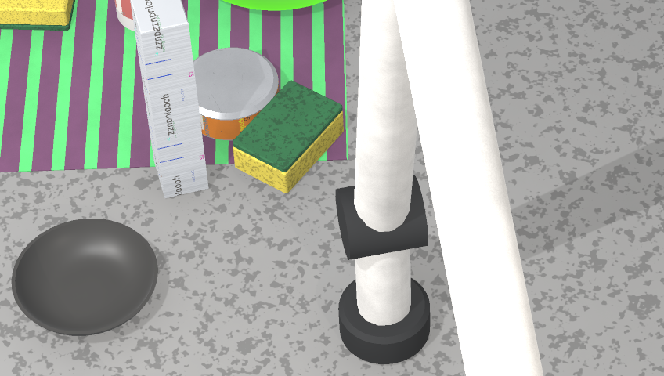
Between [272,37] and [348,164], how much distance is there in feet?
0.549

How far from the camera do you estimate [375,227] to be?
1.671 metres

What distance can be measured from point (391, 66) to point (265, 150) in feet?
1.462

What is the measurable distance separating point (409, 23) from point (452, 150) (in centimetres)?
7.7

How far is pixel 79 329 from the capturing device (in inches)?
71.34

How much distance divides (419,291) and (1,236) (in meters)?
0.363

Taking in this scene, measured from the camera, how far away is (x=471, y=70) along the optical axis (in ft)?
4.120

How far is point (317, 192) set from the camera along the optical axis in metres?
1.906

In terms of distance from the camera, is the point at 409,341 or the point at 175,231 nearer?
the point at 409,341

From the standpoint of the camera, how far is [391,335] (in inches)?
69.43

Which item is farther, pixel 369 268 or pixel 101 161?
pixel 101 161

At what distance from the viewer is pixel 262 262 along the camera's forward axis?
1.860m

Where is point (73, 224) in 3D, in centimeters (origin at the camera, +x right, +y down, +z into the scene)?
(-21.4, 3.0, 186.0)

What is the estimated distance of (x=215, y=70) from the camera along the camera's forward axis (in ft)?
6.407

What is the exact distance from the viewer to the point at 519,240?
1.865 m

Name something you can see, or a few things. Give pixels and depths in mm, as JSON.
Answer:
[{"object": "box", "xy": [170, 95], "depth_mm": 1813}, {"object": "sponge", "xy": [288, 136], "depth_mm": 1901}]

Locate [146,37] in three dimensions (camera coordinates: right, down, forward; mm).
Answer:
(-145, -117, 1758)

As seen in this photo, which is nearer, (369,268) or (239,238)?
(369,268)
